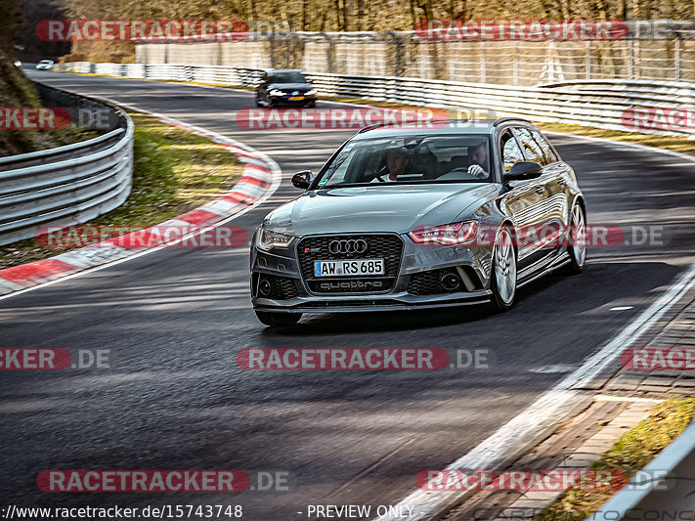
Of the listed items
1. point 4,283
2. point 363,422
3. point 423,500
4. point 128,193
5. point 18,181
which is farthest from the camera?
point 128,193

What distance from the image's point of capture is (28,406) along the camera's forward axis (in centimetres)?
1403

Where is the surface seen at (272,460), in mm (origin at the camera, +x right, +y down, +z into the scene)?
(-367, 977, 11112)

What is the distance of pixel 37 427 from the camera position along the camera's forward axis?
42.2 feet

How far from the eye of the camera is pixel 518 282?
62.2 ft

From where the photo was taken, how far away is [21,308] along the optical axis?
2210 cm

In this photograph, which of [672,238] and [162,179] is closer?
[672,238]

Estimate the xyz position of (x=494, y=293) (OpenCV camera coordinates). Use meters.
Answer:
(1.14, 0.26, 17.63)

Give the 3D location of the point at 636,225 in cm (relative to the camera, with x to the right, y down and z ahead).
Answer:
(356, -43, 2798)

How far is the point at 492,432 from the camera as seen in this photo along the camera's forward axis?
11722 mm

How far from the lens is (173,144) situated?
5599 centimetres

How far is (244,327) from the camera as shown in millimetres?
18521

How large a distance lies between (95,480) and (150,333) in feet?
25.4

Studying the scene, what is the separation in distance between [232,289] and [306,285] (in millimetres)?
4964

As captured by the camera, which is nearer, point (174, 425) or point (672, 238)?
point (174, 425)

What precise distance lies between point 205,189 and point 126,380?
26.2 meters

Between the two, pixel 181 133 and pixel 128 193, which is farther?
pixel 181 133

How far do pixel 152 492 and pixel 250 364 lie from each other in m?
5.41

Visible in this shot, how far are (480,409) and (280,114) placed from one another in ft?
214

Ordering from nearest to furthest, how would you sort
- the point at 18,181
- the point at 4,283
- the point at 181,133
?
the point at 4,283 < the point at 18,181 < the point at 181,133

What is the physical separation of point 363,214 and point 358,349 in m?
1.70

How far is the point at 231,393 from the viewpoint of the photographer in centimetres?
1404

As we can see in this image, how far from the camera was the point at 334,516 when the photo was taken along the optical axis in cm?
952
